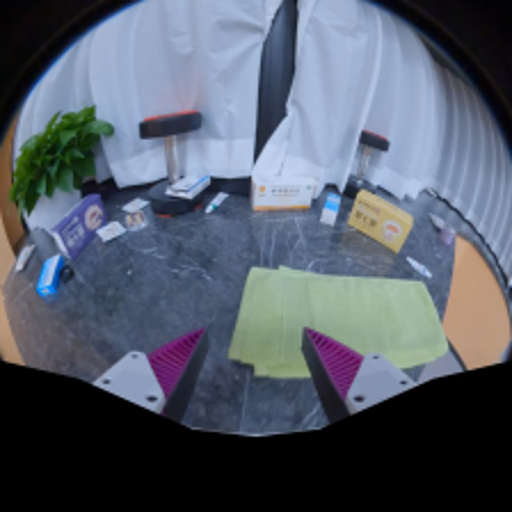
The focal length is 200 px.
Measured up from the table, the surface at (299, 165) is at 11cm.
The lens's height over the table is 27cm.
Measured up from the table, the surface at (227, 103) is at 28cm.
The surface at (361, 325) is 2cm above the table.
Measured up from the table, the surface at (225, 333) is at 0cm.
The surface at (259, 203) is 2cm above the table.
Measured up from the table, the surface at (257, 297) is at 2cm.
